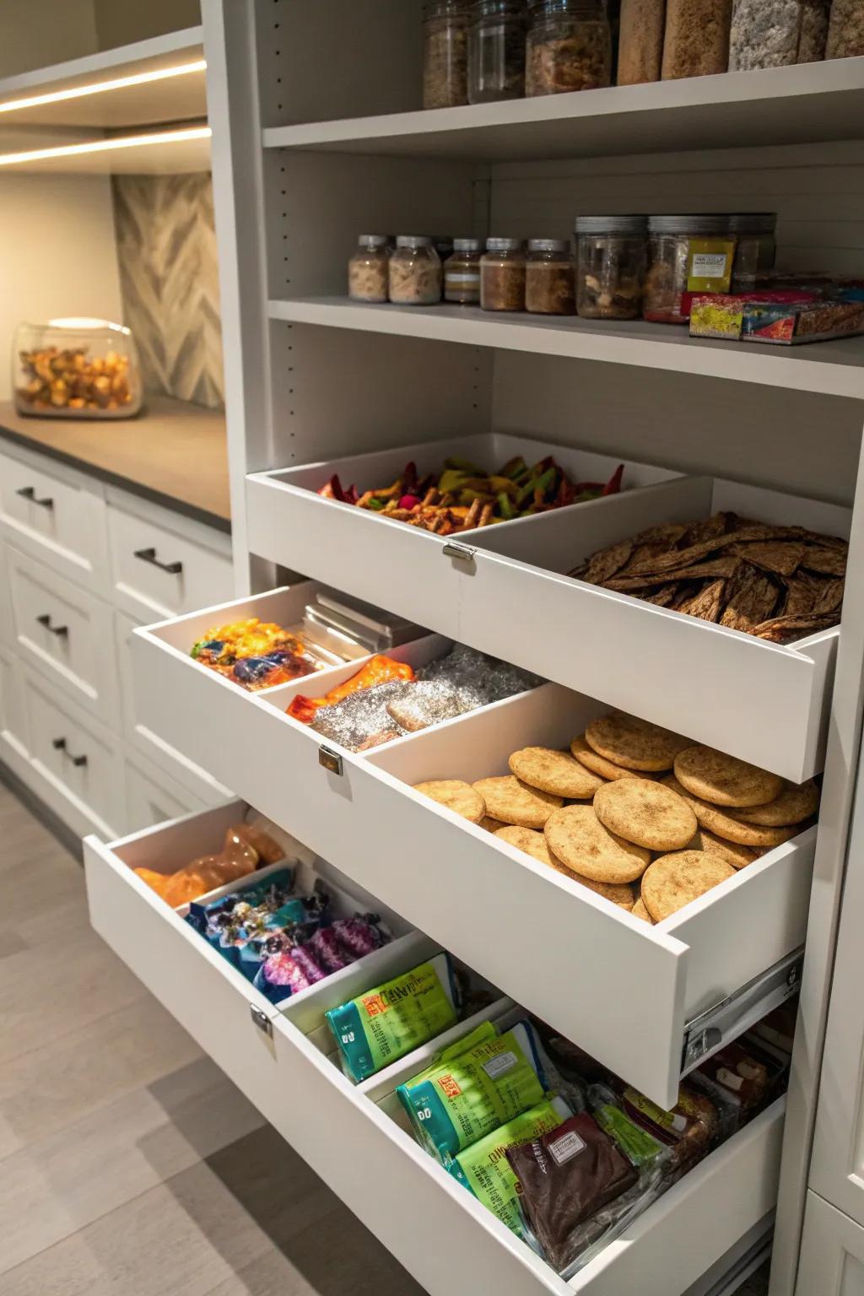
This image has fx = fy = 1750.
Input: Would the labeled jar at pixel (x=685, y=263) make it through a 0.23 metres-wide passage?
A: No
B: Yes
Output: B
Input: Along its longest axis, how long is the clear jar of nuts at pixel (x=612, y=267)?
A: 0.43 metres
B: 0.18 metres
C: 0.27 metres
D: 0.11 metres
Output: D
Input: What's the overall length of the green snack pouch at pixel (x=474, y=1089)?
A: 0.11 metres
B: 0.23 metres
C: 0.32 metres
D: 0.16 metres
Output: D
